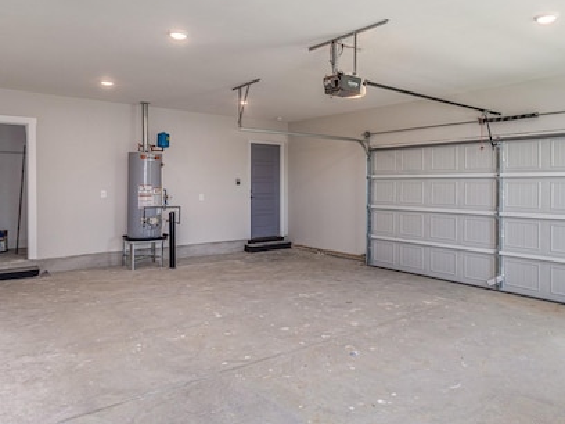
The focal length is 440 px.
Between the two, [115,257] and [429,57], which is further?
[115,257]

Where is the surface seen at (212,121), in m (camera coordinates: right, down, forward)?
(-1.27, -1.71, 8.32)

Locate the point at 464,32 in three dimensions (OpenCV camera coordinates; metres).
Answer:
(1.56, -1.54, 3.53)

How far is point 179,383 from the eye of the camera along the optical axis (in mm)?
3137

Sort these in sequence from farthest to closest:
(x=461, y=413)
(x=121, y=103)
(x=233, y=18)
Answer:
(x=121, y=103) → (x=233, y=18) → (x=461, y=413)

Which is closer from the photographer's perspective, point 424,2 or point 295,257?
point 424,2

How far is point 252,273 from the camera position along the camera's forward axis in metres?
6.72

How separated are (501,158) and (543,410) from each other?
359 cm

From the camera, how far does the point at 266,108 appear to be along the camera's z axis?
7528mm

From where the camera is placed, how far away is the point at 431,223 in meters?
6.26

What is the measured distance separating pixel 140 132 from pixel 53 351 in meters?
4.52

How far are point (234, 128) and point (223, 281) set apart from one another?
358cm

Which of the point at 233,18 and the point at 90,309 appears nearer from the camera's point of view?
the point at 233,18

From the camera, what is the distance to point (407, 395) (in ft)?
9.19

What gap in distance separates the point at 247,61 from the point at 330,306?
279 centimetres

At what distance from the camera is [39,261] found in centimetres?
691

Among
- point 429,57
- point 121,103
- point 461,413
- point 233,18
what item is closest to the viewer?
point 461,413

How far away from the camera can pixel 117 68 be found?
16.8ft

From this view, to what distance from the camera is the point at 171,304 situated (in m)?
5.11

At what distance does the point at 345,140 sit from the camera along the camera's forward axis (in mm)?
7447

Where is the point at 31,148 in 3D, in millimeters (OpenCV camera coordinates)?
(-3562, -923, 6716)

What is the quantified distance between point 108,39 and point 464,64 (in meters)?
3.53

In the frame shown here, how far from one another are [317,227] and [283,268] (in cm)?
160
